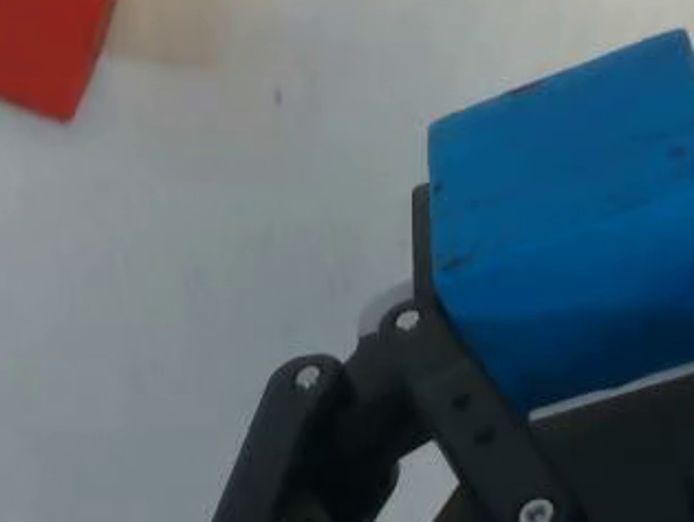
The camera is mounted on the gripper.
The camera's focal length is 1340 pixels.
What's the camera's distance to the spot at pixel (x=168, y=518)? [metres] 0.523 metres
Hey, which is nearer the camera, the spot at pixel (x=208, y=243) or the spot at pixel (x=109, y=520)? the spot at pixel (x=208, y=243)
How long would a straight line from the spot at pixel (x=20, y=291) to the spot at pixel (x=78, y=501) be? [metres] 0.096 metres
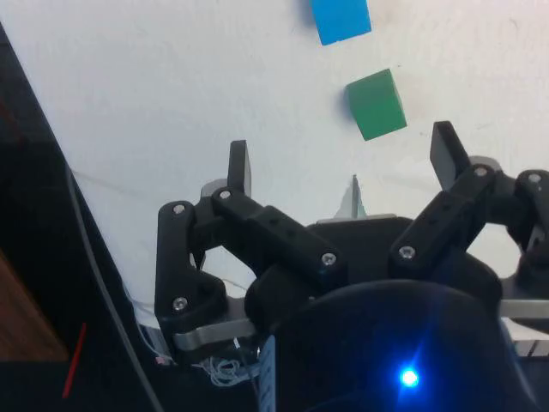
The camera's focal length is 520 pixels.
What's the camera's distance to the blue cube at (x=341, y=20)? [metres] 0.492 metres
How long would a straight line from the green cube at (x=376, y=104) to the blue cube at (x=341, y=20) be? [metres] 0.107 metres
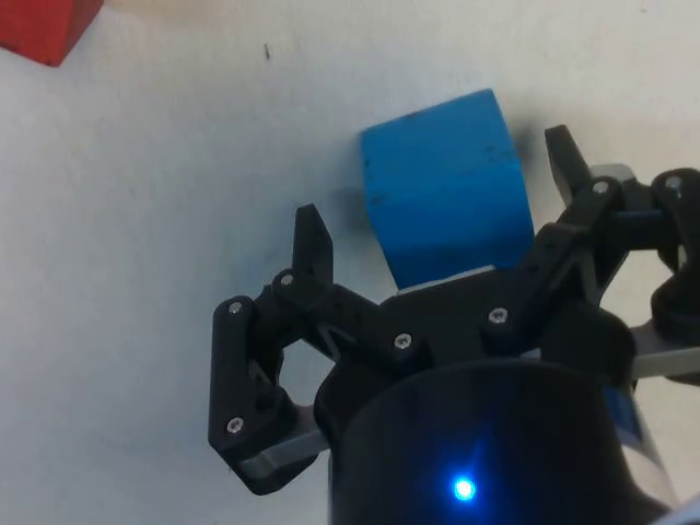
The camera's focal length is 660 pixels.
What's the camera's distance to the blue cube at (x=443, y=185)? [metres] 0.206 metres
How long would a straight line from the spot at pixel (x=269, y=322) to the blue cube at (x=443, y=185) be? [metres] 0.069 metres
